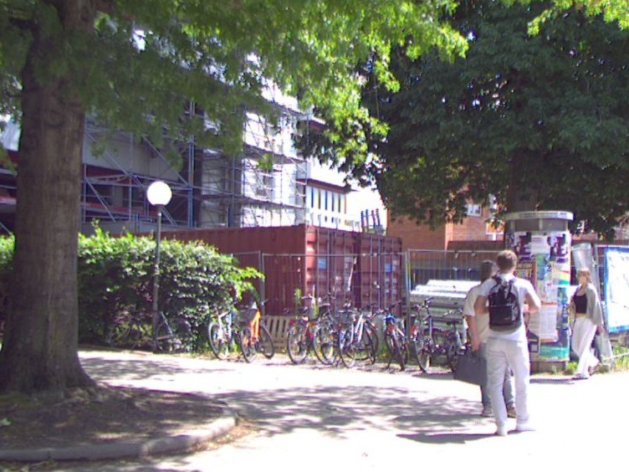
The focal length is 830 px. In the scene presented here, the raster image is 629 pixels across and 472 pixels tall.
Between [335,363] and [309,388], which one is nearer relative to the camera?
[309,388]

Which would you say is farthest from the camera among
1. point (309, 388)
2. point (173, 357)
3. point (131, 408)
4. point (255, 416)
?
point (173, 357)

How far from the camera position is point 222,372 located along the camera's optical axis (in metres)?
12.3

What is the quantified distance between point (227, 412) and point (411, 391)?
3664 millimetres

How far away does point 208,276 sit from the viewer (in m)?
16.3

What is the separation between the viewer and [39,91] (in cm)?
746

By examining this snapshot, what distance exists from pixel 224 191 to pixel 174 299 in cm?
2054

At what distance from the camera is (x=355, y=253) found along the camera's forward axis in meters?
19.7

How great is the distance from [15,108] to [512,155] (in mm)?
20593

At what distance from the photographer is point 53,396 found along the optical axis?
7.27 m

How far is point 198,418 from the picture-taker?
7.36 m

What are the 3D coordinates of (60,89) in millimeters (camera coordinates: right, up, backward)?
(-2026, 1115, -6615)

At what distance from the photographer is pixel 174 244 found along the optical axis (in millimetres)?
16037

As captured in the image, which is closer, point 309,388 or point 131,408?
point 131,408

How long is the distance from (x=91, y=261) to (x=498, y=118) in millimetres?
13554

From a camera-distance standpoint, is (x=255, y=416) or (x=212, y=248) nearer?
(x=255, y=416)

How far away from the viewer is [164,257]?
51.8 feet

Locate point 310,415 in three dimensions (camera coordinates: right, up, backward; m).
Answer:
(-0.05, -1.81, -8.62)

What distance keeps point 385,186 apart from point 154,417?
2287 centimetres

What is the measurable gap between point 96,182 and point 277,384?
18735 mm

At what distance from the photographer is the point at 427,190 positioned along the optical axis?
1409 inches

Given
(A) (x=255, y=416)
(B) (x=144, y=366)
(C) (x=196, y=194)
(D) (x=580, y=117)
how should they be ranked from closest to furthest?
(A) (x=255, y=416)
(B) (x=144, y=366)
(D) (x=580, y=117)
(C) (x=196, y=194)

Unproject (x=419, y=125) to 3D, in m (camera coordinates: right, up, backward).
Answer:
(3.21, 3.26, -26.17)
